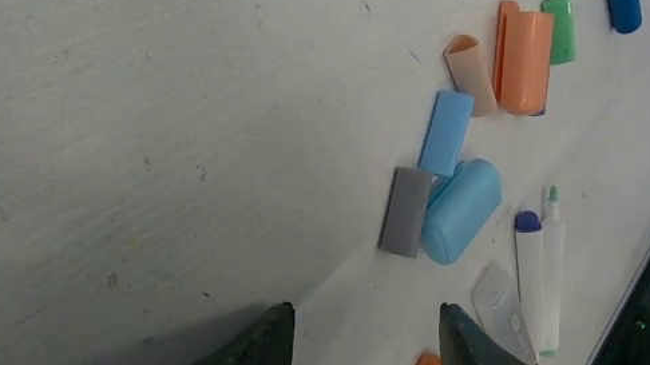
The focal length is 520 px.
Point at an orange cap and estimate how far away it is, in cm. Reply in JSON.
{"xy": [524, 32], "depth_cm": 20.1}
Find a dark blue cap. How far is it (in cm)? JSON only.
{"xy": [527, 222], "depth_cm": 26.0}
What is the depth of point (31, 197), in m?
0.10
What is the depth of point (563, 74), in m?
0.27
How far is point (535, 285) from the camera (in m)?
0.28
